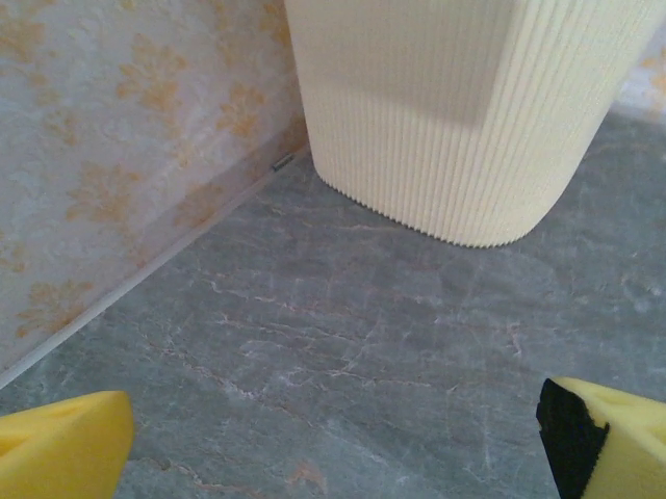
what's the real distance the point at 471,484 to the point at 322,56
259 millimetres.
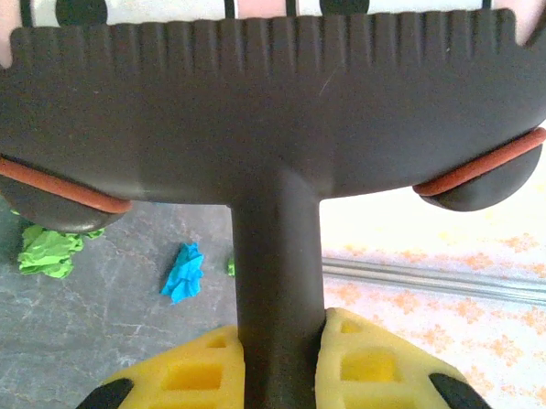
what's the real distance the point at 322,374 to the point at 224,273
484 millimetres.
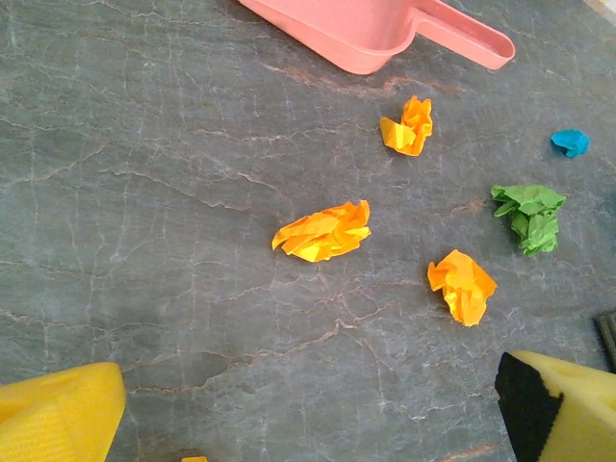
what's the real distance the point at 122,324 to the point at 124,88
124 millimetres.
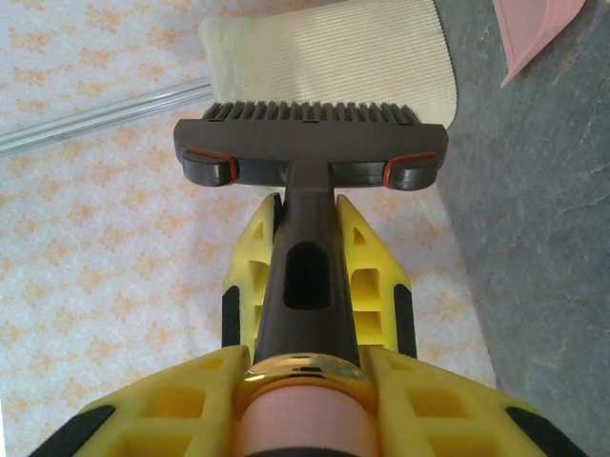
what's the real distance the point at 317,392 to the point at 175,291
714 millimetres.
